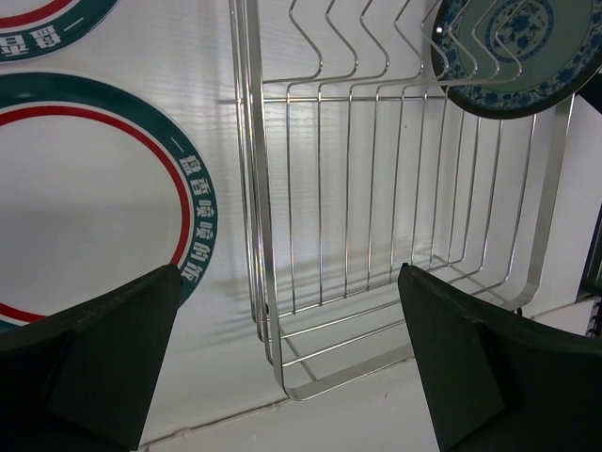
> Does the plate at (107, 192) appear on the left or right relative to the tool tip?
Left.
